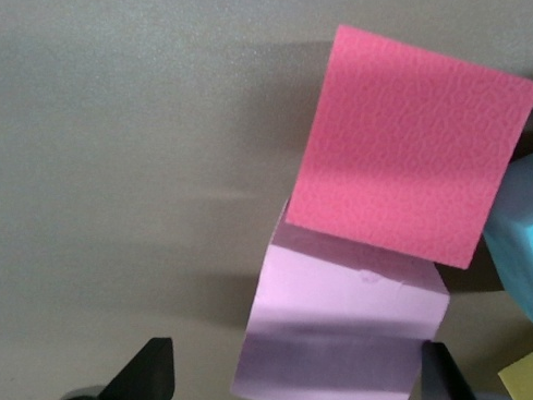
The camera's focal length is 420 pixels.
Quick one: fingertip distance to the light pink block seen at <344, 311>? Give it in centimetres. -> About 4.0 centimetres straight-line.
